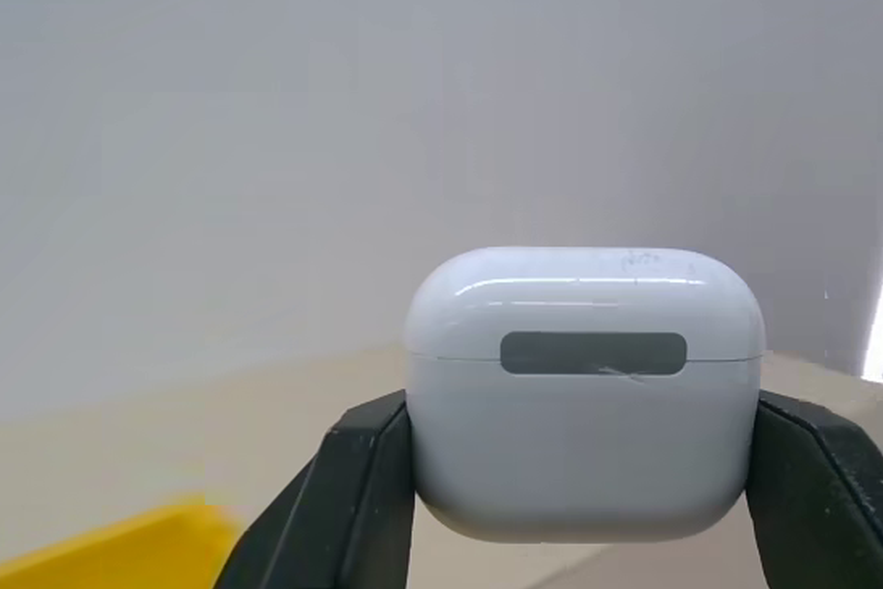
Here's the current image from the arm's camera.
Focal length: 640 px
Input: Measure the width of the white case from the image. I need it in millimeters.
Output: Approx. 47 millimetres.
